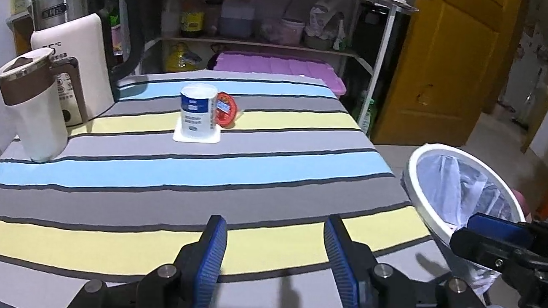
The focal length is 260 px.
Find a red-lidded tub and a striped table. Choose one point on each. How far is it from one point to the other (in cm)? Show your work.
Red-lidded tub: at (225, 109), depth ≈ 35.1 cm
Striped table: at (179, 191), depth ≈ 25.3 cm
Gap in the image plane ≈ 10.5 cm
Depth gap = 35.1 − 25.3 = 9.8 cm
Total distance = √(gap in the image plane² + depth gap²) = √(10.5² + 9.8²) = 14.4 cm
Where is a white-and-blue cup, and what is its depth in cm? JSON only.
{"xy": [197, 111], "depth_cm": 29.9}
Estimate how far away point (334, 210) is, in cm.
26.4
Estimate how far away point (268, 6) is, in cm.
118.5
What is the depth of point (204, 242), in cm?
9.5
